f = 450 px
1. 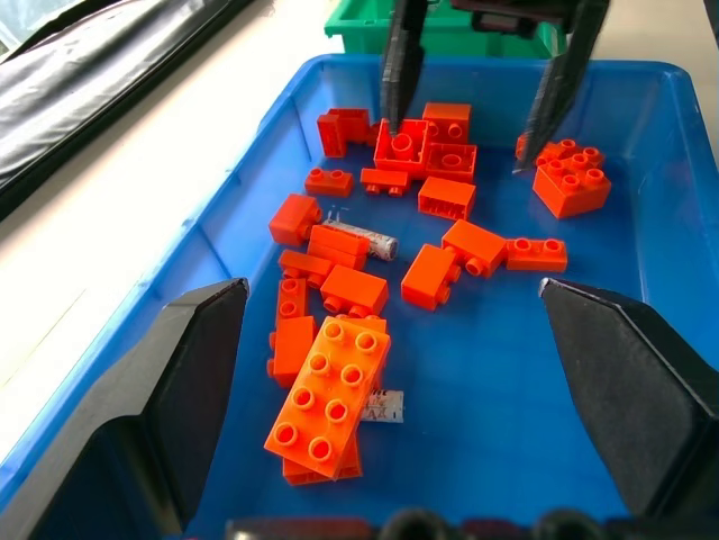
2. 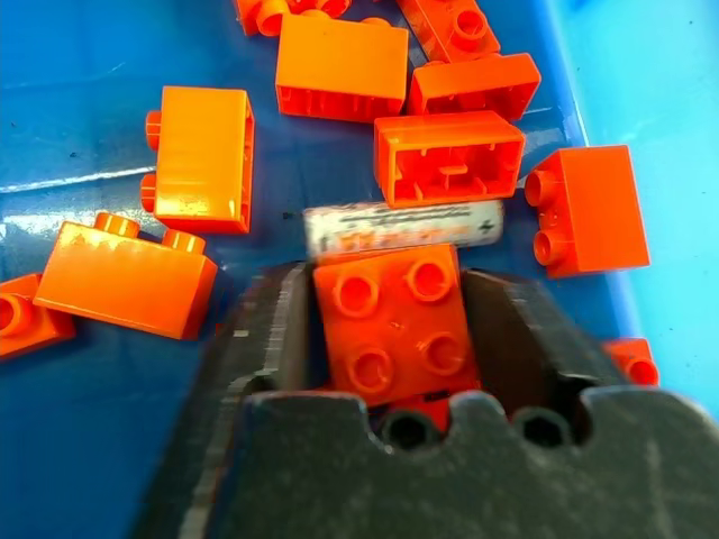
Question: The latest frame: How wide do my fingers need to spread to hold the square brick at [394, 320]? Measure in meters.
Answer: 0.032 m

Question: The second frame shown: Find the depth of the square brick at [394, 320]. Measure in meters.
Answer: About 0.097 m.

